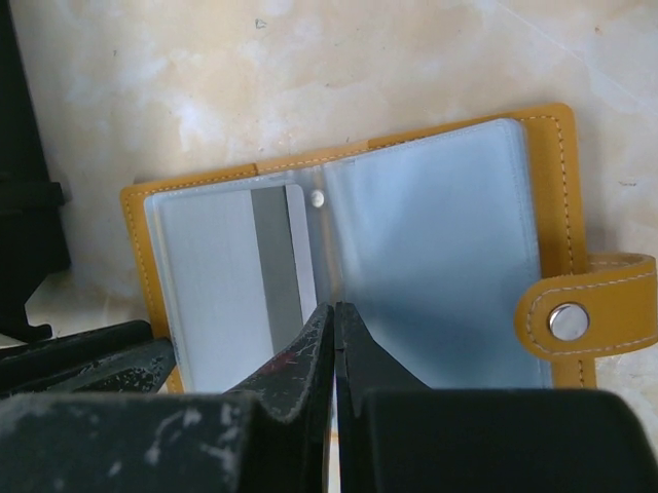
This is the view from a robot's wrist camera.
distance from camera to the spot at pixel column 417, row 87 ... 13.9 cm.
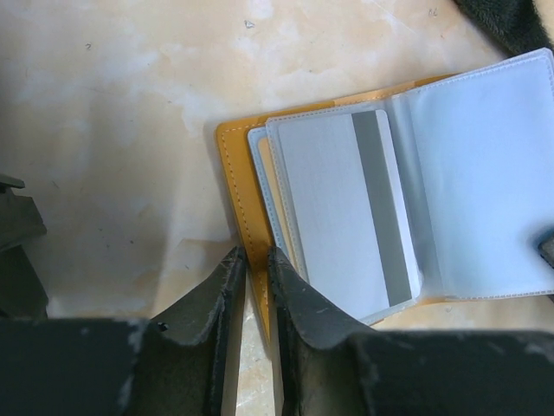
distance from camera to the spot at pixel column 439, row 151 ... 15.2 cm.
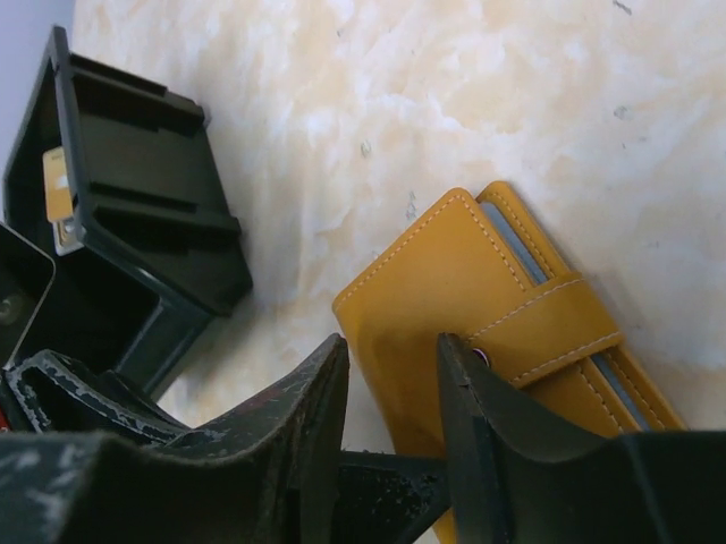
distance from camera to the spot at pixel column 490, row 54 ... 15.2 cm.
